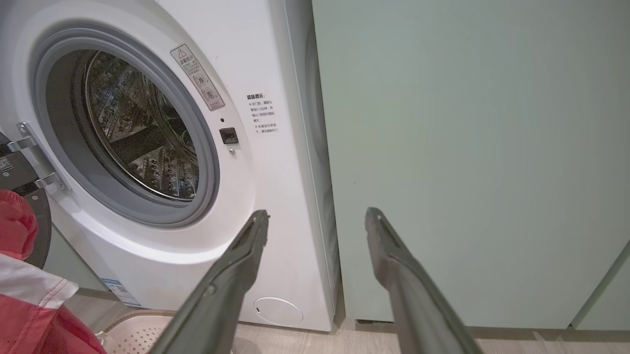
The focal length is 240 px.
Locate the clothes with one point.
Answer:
(19,295)

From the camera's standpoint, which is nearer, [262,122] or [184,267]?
[262,122]

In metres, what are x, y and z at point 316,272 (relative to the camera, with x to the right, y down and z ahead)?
(0.003, 0.168, 0.430)

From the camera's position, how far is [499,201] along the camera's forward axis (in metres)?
0.308

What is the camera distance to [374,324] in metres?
0.556

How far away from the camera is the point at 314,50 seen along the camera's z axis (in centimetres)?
26.2

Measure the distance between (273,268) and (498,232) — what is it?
1.192 feet

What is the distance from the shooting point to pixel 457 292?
0.407m

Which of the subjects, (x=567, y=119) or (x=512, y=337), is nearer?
(x=567, y=119)

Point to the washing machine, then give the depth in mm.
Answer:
[266, 172], 336 mm

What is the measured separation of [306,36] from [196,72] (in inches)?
5.90

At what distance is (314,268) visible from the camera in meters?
0.425

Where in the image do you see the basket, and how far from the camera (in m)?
(133, 329), 0.498 m

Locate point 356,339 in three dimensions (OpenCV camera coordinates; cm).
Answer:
(9.2, 36.1, 53.7)

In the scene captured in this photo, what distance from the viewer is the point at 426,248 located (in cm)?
36.6

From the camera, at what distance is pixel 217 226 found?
0.441 metres

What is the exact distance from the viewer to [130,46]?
11.58 inches

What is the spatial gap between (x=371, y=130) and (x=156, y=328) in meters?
0.598

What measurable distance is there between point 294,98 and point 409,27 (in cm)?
13.9

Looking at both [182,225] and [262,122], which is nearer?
[262,122]
